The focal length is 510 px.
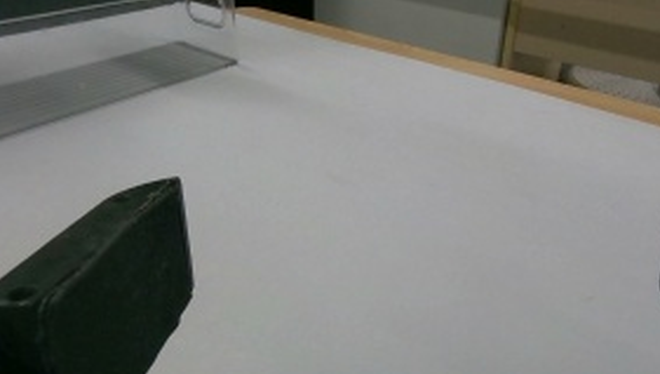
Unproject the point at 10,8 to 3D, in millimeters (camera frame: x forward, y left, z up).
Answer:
(409, 242, 137)

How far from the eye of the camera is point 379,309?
218 millimetres

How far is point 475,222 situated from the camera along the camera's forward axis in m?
0.268

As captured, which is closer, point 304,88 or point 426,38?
point 304,88

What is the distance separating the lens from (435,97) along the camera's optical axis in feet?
1.363

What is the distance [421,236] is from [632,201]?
0.133 m

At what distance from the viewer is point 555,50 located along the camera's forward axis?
1407mm

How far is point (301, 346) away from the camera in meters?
0.203

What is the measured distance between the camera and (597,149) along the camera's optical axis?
0.335m

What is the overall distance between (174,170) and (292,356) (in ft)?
0.534

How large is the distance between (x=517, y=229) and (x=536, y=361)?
8.5cm

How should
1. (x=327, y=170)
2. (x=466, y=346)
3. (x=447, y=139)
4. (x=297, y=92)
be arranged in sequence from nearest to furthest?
(x=466, y=346) → (x=327, y=170) → (x=447, y=139) → (x=297, y=92)

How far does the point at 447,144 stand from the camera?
343 millimetres

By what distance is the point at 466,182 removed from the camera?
30.2cm

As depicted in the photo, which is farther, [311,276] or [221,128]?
[221,128]

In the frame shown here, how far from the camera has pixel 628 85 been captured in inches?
67.75

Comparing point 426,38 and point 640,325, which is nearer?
point 640,325

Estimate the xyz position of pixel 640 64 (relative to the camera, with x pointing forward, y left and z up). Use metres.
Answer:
(1.274, -0.831, 0.327)

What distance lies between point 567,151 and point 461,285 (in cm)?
16.1

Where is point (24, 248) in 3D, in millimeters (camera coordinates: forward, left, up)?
(261, 145, -29)

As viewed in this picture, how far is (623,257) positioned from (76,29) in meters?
0.375

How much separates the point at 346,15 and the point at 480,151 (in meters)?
1.577

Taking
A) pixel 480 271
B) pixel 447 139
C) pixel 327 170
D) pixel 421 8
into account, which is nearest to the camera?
pixel 480 271
